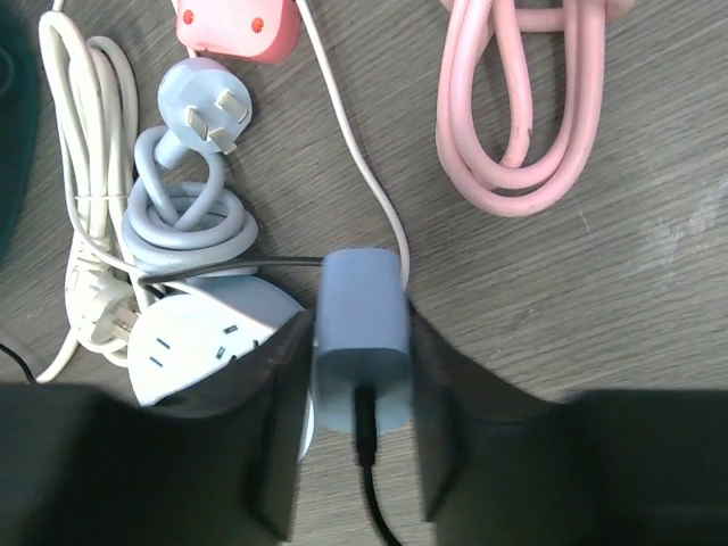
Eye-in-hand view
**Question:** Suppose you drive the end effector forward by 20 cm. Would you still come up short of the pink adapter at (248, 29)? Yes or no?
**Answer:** no

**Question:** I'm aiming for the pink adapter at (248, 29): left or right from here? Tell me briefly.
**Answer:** To center on the pink adapter at (248, 29), the arm must translate left.

